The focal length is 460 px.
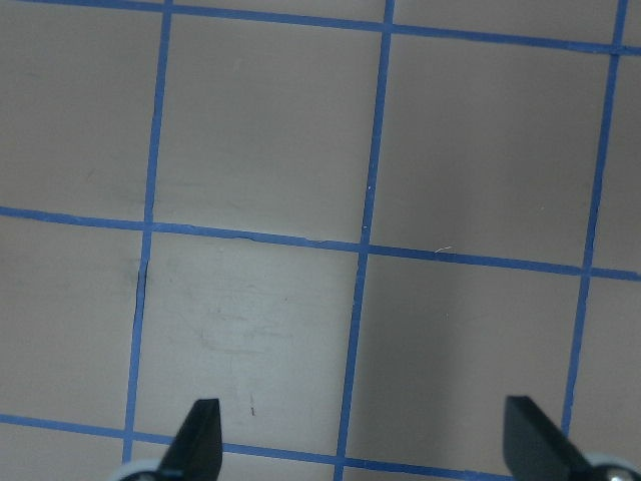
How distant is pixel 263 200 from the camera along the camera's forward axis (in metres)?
0.511

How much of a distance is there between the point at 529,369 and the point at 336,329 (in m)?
0.216

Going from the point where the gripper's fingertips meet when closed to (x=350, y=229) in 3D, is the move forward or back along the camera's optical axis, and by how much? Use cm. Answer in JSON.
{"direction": "forward", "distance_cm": 34.8}

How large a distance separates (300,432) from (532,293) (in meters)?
0.298

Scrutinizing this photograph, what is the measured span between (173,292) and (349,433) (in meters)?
0.251

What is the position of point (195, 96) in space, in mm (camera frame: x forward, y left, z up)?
(509, 142, 157)

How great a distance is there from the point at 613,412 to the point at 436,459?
0.200 m

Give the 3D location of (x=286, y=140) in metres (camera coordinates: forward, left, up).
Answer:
(0.508, 0.042, 0.108)

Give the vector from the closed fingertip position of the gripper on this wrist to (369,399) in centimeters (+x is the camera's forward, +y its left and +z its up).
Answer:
(35.3, -3.7, -11.9)

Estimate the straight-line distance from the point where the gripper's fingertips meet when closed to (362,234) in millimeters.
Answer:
355

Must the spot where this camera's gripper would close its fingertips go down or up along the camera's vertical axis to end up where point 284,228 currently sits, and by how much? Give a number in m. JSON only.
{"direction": "up", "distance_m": 0.070}

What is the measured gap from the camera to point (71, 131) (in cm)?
51.5

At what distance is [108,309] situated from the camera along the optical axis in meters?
0.521

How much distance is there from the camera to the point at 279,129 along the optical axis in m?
0.507

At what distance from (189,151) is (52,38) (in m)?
0.199

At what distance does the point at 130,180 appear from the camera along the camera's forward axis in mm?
515

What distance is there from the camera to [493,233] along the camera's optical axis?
1.651 feet

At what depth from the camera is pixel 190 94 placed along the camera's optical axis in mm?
509

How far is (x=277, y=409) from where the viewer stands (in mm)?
518

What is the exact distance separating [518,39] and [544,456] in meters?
0.487

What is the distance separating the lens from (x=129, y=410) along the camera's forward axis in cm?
52.4

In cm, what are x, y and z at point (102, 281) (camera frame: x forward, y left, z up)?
(52.0, 25.0, -4.7)
